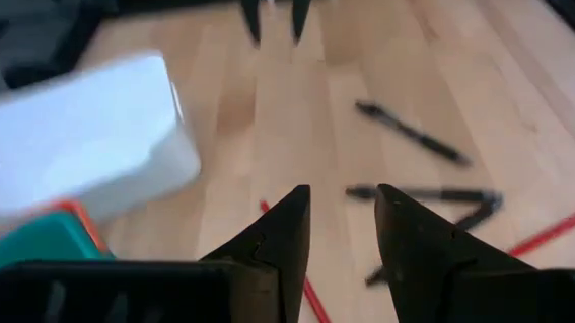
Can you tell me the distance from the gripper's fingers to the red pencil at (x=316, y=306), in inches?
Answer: around 7.3 in
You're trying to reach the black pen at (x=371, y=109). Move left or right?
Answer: right
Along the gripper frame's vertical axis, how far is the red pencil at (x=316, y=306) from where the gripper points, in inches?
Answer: down 6.1 in
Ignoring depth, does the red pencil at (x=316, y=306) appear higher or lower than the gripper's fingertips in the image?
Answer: lower
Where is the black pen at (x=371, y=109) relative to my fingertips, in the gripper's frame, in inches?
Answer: right 2.3 in, then down 1.5 in, then forward 10.8 in
